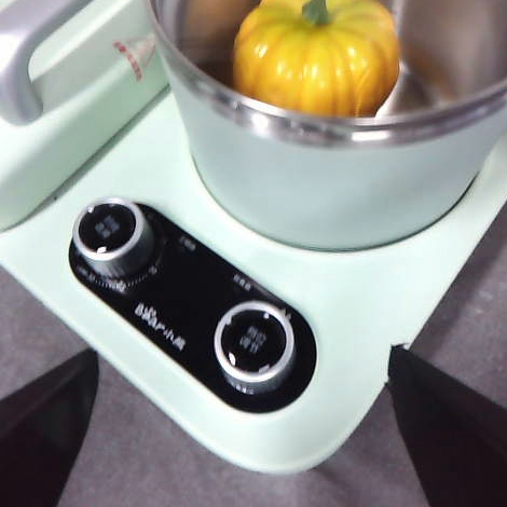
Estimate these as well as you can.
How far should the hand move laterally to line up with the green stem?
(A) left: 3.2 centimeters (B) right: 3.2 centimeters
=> (B)
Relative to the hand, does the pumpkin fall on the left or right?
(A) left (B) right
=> (B)
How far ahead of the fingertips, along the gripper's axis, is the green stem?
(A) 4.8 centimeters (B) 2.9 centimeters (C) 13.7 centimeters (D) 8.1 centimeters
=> (C)
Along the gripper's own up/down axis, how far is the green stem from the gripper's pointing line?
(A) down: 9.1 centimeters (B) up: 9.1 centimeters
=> (B)
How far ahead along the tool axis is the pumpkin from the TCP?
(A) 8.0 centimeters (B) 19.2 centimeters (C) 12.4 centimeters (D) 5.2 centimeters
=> (C)
